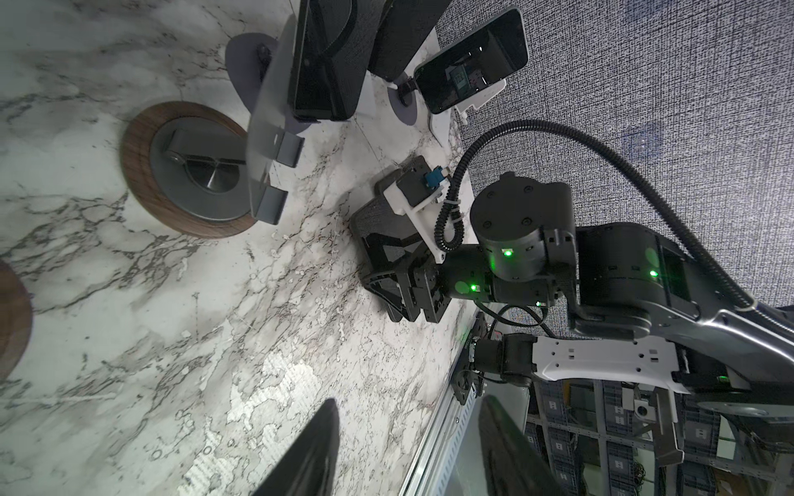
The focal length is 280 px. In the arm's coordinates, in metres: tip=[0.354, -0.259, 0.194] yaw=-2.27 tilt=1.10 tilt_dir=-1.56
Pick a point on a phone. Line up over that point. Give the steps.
Phone: pixel (489, 54)
Spot straight below the gripper: (187, 358)
Offset right in the picture ~ 0.243 m
Offset up in the picture ~ 0.334 m
Picture right, in the arm's axes = (cos(yaw), sin(yaw)) = (cos(-2.27), sin(-2.27)) = (-0.644, -0.765)
Picture up, in the arm's axes = (-sin(yaw), cos(yaw)) = (0.765, -0.644)
Move = offset right * picture right + offset up * picture up = 0.243 * (-0.644, -0.765) + 0.334 * (0.765, -0.644) = (0.099, -0.401) m
Target = tip + move = (0.354, -0.259) + (0.099, -0.401) = (0.453, -0.660) m
Length of the move = sqrt(0.099**2 + (-0.401)**2) = 0.413 m
Lined up before the move (within 0.02 m)? 0.413 >= 0.02, so no
